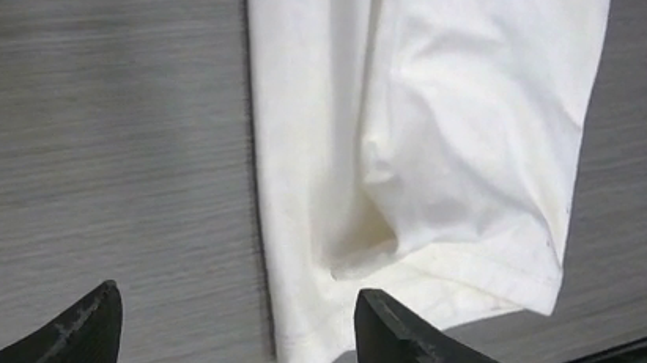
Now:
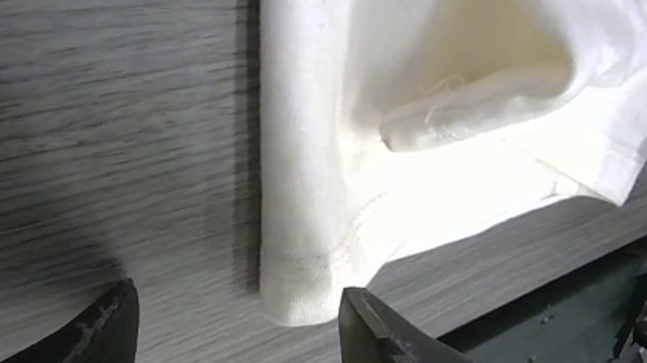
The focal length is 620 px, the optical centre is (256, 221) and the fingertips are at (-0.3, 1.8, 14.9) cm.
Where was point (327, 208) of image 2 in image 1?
[302, 310]
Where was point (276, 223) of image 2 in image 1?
[279, 318]
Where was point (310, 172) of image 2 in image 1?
[294, 290]
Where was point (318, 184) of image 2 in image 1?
[296, 296]
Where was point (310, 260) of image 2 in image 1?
[296, 337]
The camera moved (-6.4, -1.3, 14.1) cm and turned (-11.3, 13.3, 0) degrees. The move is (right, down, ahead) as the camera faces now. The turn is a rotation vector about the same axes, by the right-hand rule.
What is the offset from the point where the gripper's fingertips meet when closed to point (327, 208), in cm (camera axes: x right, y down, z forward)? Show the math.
Same point in image 1: (302, 310)
Lens distortion: small
Without the rotation = (302, 310) rotated by (11.3, -13.3, 0) degrees = (157, 187)
Disparity in x = 157 - 327 = -170 px
Pixels from centre = 157 - 256 = -99 px
Depth = (focal length * move right - pixels from centre * move ahead) / disparity = (620 * (-6.4) - (-99) * 14.1) / (-170) = (-3968 - (-1395.9)) / (-170) = -2572.1 / (-170) = 15.1 cm
Right of the camera = (x - centre x) * depth / focal length = (327 - 256) * 15.1 / 620 = 1.7 cm
Down from the camera = (y - centre y) * depth / focal length = (208 - 221) * 15.1 / 620 = -0.3 cm
Offset = (right, down, depth) - fingertips = (1.7, -0.3, 15.1) - (-0.3, 1.8, 14.9) = (2.0, -2.1, 0.2) cm
Would closing now pinch that exact spot? no
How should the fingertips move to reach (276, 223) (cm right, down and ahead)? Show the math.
Same point in image 1: (279, 318)
Lens distortion: small
Without the rotation = (279, 318) rotated by (11.3, -13.3, 0) degrees = (134, 195)
Disparity in x = 134 - 276 = -142 px
Pixels from centre = 134 - 256 = -122 px
Depth = (focal length * move right - pixels from centre * move ahead) / disparity = (620 * (-6.4) - (-122) * 14.1) / (-142) = (-3968 - (-1720.2)) / (-142) = -2247.8 / (-142) = 15.8 cm
Right of the camera = (x - centre x) * depth / focal length = (276 - 256) * 15.8 / 620 = 0.5 cm
Down from the camera = (y - centre y) * depth / focal length = (223 - 221) * 15.8 / 620 = 0.1 cm
Offset = (right, down, depth) - fingertips = (0.5, 0.1, 15.8) - (-0.3, 1.8, 14.9) = (0.8, -1.7, 0.9) cm
Would closing now pinch that exact spot? no
